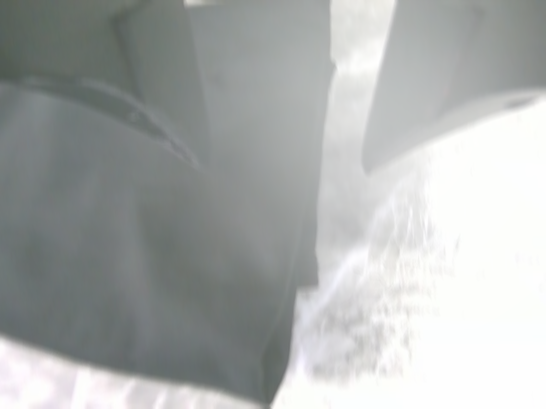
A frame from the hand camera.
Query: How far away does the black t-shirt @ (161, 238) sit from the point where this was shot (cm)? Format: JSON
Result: {"result_cm": 16.7}
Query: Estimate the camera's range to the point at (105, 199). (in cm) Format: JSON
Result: {"result_cm": 18.5}
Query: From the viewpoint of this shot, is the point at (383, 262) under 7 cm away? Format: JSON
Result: {"result": false}
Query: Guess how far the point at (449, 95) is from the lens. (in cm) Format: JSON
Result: {"result_cm": 7.8}
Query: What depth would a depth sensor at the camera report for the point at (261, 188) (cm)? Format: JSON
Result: {"result_cm": 16.5}
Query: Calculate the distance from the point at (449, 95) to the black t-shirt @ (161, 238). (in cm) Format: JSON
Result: {"result_cm": 13.9}
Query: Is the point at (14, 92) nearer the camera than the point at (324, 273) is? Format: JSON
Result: {"result": false}
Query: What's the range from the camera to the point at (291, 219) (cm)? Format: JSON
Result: {"result_cm": 15.8}
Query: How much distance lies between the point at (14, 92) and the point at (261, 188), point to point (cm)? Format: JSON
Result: {"result_cm": 21.5}
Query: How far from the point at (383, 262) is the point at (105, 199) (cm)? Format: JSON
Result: {"result_cm": 14.9}
